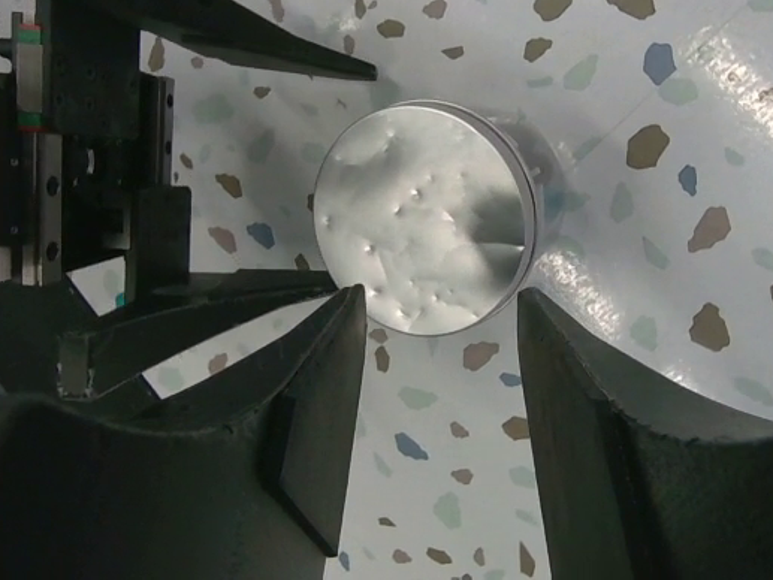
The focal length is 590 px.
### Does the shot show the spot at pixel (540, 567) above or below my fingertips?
below

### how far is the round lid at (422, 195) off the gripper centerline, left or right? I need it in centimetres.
left: 0.6 centimetres

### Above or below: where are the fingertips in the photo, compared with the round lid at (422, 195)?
below

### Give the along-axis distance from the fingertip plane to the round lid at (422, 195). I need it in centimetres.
5.5 centimetres

